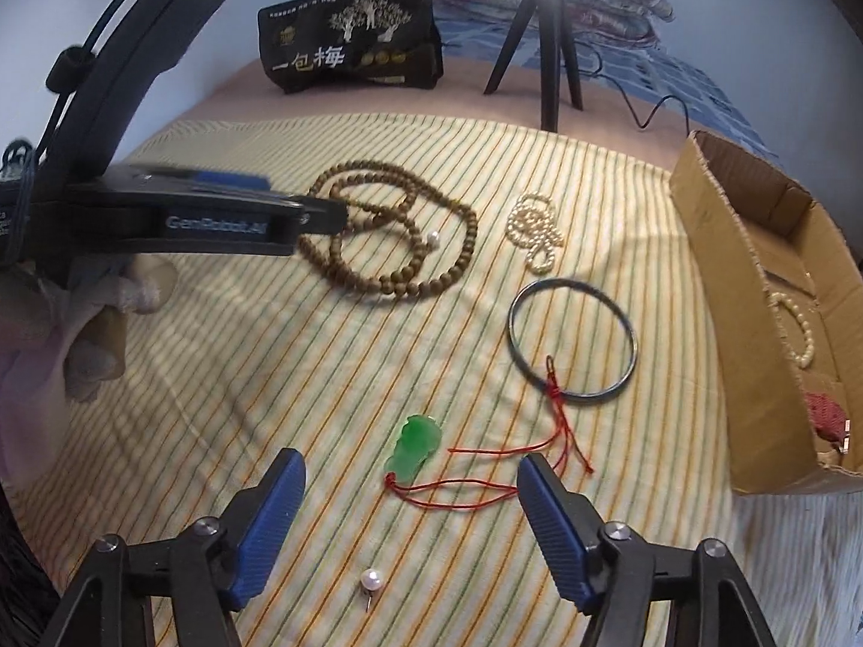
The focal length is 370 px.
Please compare the pearl stud near (372, 578) and the green pendant near (414, 443) and say which is nearer to the camera. Tell me briefly.
It's the pearl stud.
The pearl stud near (372, 578) from the green pendant near (414, 443), distance (inches)? Roughly is fine. Tell me briefly.
About 2 inches.
